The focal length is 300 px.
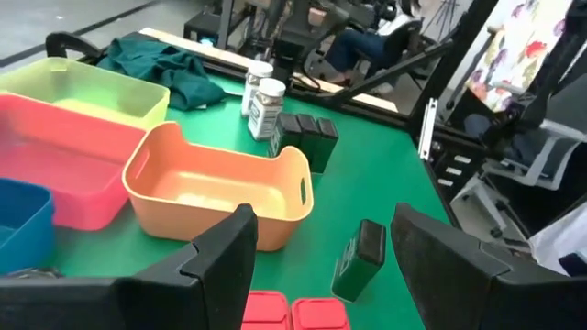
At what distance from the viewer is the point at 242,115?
0.647 metres

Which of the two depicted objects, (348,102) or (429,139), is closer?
(429,139)

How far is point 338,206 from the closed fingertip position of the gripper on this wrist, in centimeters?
39.3

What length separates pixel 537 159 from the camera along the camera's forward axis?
2.914 meters

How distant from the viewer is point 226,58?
2.873ft

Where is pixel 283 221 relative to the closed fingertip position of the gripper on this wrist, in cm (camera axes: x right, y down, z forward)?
(-2.3, 3.8, 21.2)

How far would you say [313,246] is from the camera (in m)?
0.411

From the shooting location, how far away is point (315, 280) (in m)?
0.370

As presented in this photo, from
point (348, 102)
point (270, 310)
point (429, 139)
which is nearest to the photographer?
point (270, 310)

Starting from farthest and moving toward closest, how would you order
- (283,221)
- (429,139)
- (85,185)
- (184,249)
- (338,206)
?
1. (429,139)
2. (338,206)
3. (85,185)
4. (283,221)
5. (184,249)

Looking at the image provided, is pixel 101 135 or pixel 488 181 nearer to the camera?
pixel 101 135

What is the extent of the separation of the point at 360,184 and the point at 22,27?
3268 mm

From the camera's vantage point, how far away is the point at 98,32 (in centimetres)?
274.1

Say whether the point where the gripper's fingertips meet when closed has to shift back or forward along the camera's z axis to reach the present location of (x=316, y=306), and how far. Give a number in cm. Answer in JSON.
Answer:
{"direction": "forward", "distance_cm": 14.1}

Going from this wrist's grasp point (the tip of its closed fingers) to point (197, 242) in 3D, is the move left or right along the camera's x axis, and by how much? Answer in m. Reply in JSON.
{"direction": "left", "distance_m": 0.035}

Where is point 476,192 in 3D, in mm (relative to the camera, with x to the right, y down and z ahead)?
(1735, 226, 2839)

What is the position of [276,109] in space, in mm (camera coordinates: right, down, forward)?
(-36, -109, 549)

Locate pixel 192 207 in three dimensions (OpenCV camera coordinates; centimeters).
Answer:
(-10.5, 3.9, 29.9)

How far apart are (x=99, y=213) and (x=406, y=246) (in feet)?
1.093

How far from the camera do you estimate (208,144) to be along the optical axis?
53.1cm

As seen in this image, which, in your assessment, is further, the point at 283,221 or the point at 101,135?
the point at 101,135

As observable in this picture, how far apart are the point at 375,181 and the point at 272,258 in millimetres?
299

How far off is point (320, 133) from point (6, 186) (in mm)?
393

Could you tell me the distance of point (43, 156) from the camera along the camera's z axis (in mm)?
390

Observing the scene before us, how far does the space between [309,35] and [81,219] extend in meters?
0.541

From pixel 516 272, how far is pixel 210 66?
826mm

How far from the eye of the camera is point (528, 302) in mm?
50
